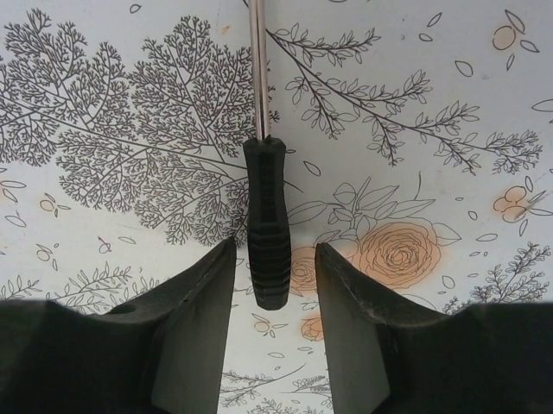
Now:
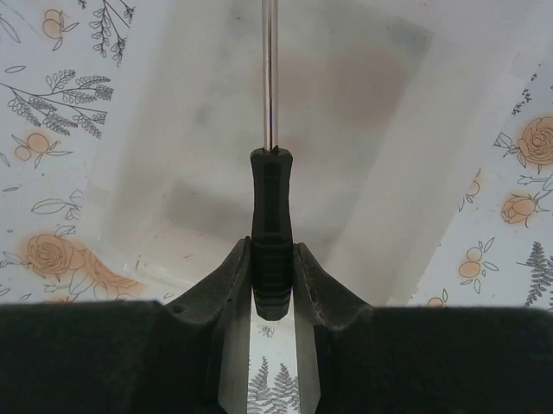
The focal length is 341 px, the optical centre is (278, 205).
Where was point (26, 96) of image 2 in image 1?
out of view
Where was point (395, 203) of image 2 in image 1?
out of view
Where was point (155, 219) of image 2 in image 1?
out of view
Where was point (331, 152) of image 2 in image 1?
out of view
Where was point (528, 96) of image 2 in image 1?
out of view
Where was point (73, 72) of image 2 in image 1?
out of view
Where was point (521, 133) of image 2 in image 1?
out of view
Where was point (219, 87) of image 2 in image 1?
out of view
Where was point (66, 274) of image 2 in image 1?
out of view
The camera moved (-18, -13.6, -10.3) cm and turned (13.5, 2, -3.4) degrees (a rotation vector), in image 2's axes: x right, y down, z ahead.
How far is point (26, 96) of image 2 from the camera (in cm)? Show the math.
Match in image 1: out of view, so can't triangulate
Depth ≈ 18.1 cm
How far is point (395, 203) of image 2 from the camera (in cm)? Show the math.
Match in image 1: out of view, so can't triangulate
Depth ≈ 19.5 cm
